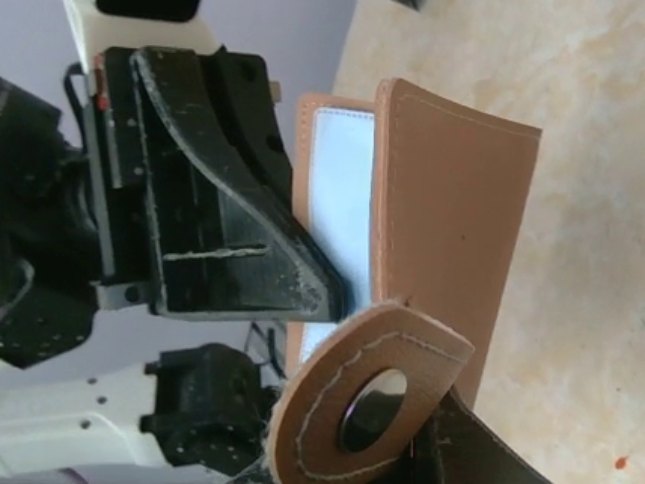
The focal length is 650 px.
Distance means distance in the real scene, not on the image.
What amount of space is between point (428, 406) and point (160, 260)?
17.7 cm

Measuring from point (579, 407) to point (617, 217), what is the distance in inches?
3.87

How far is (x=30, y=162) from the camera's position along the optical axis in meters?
0.30

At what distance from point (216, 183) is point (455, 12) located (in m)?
0.36

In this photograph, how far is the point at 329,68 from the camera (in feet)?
2.63

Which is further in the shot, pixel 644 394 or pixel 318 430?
pixel 644 394

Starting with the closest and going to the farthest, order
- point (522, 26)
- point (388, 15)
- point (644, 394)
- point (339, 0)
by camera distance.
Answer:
1. point (644, 394)
2. point (522, 26)
3. point (388, 15)
4. point (339, 0)

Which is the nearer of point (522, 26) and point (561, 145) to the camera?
point (561, 145)

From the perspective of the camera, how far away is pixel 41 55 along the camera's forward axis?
712mm

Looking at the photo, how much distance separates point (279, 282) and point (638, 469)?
0.18 metres

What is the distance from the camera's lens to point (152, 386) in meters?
0.49

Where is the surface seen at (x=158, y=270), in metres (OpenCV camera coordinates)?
(-0.060, 0.011, 0.254)

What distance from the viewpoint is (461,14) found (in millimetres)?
511

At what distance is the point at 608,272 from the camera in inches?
12.29

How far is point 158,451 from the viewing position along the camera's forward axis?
476 millimetres

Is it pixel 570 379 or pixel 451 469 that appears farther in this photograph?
pixel 570 379

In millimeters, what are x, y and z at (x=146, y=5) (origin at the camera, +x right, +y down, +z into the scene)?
(-66, -91, 268)

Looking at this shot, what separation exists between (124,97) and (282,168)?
6.1cm

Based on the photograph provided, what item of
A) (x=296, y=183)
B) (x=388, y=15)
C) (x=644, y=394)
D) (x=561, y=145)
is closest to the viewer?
(x=296, y=183)

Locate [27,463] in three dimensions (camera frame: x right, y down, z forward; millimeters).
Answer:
(-204, 156, 482)

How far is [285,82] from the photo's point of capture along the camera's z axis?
791 millimetres

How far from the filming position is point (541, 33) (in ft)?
1.34

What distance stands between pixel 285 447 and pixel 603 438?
264 mm
